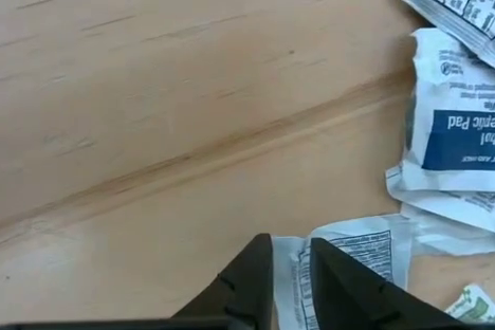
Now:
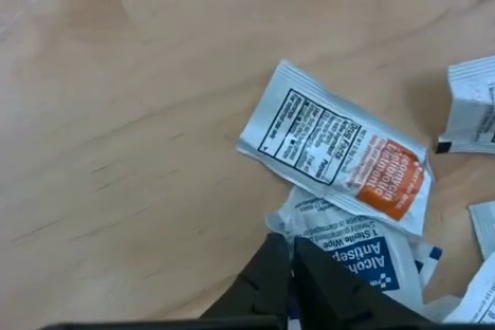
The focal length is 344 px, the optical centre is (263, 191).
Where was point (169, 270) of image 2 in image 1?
[258, 90]
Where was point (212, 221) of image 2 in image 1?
[313, 41]
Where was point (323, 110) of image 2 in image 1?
out of view
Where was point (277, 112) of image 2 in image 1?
out of view
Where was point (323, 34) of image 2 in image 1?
out of view
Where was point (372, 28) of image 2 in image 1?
out of view
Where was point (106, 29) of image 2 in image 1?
out of view
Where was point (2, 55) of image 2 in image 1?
out of view
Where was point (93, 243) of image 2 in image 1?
[181, 46]
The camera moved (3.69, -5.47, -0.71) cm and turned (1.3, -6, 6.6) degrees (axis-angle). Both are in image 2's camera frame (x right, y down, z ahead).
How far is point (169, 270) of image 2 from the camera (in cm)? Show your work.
Same point in image 1: (258, 90)
Lens distortion: small
Corrected for the turn = (258, 90) rotated by (-1.3, 6, -6.6) degrees = (283, 97)
Disparity in y = 97 - 270 = -173 px
Pixels from centre = 97 - 191 = -94 px
Depth = (focal length * move down - pixels from centre * move ahead) / disparity = (344 * (-5.47) - (-94) * (-0.71)) / (-173) = (-1881.68 - 66.74) / (-173) = -1948.42 / (-173) = 11.3 cm
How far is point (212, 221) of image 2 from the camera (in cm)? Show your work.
Same point in image 1: (313, 41)
Lens distortion: small
Corrected for the turn = (313, 41) rotated by (-1.3, 6, -6.6) degrees = (332, 41)
Disparity in y = 41 - 221 = -180 px
Pixels from centre = 41 - 191 = -150 px
Depth = (focal length * move down - pixels from centre * move ahead) / disparity = (344 * (-5.47) - (-150) * (-0.71)) / (-180) = (-1881.68 - 106.5) / (-180) = -1988.18 / (-180) = 11.0 cm
